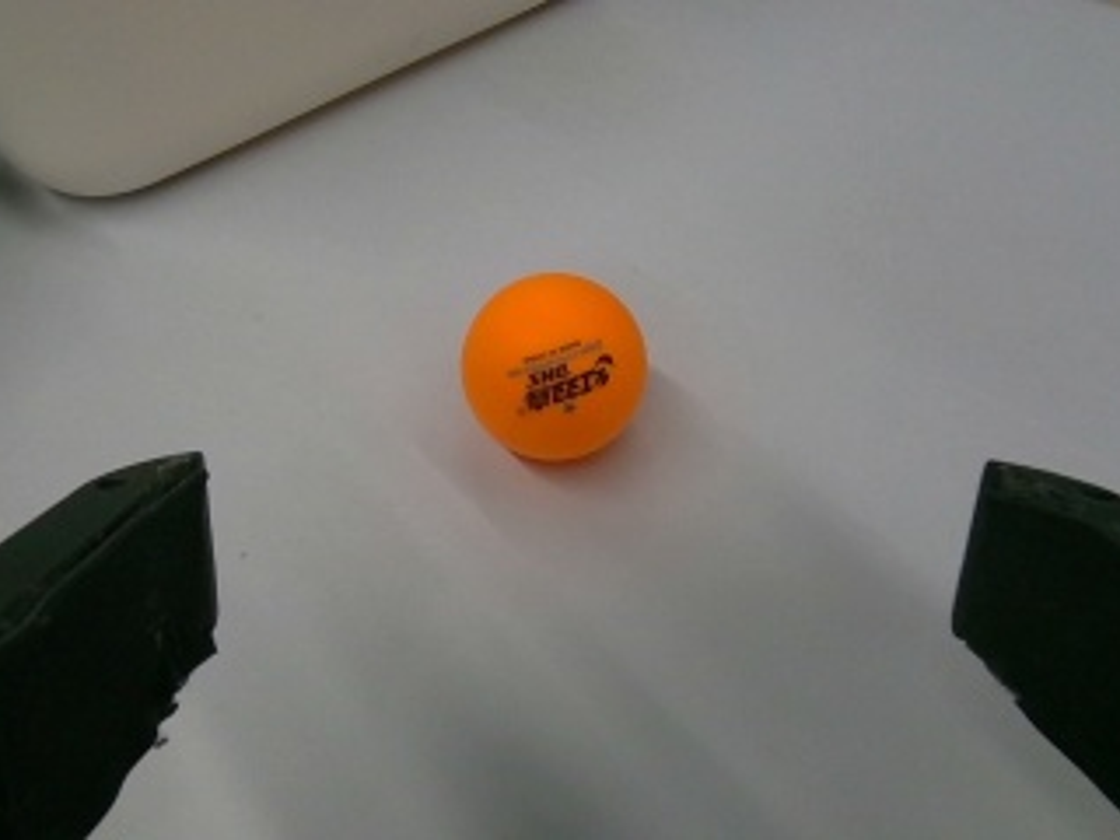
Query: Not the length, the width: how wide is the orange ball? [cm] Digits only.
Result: 3.7
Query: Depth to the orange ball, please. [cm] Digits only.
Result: 14.8
